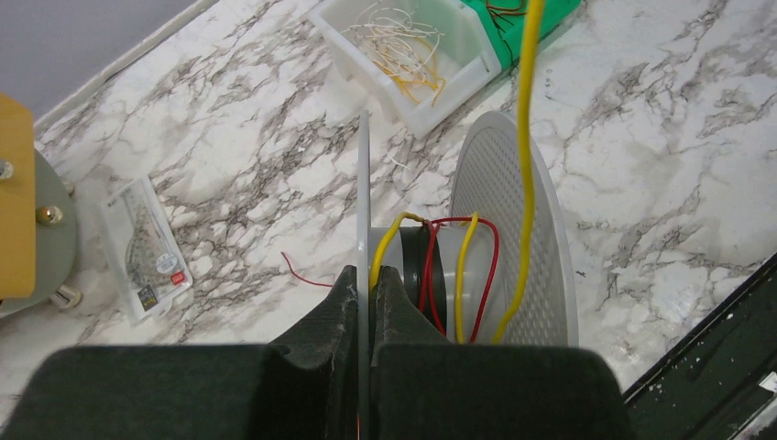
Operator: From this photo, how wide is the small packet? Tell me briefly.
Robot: A gripper closing on the small packet needs an opening of about 8.4 centimetres.
